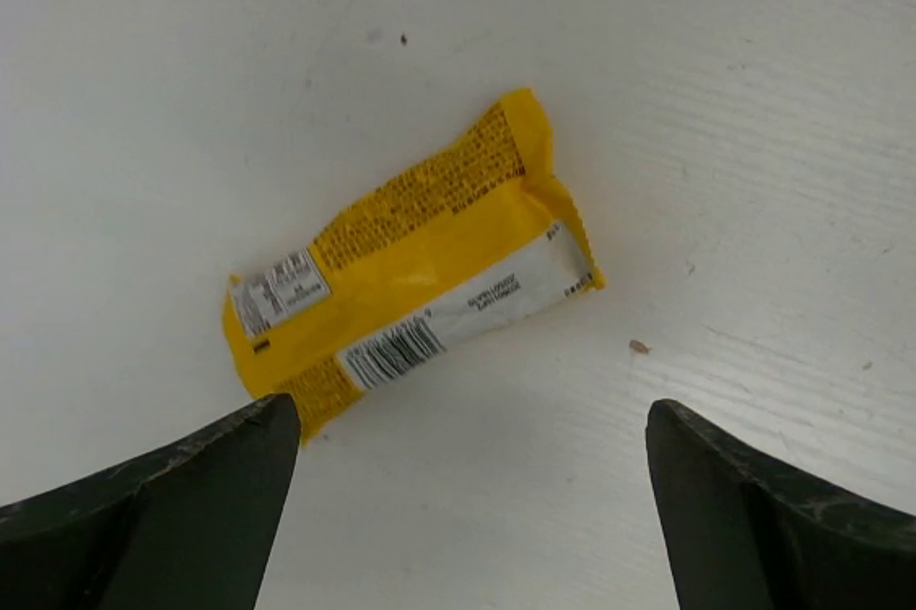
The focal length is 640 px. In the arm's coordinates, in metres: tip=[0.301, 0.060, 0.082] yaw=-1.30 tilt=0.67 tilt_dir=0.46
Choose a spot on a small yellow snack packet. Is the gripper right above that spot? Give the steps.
Small yellow snack packet: at (469, 241)
Where the gripper would land: (508, 343)
Error right in the picture ~ -0.009 m
Error up in the picture ~ 0.036 m
Picture right, in the arm's axes = (cos(yaw), sin(yaw)) = (cos(-1.30), sin(-1.30)) = (0.267, -0.964)
Picture up, in the arm's axes = (-sin(yaw), cos(yaw)) = (0.964, 0.267)
Move = error right * picture right + error up * picture up = -0.009 * (0.267, -0.964) + 0.036 * (0.964, 0.267) = (0.032, 0.018) m
Goal = tip + move = (0.301, 0.060) + (0.032, 0.018) = (0.333, 0.078) m
Distance to move = sqrt(0.032**2 + 0.018**2) = 0.037 m
Lined up (within 0.02 m)? 0.037 >= 0.02, so no
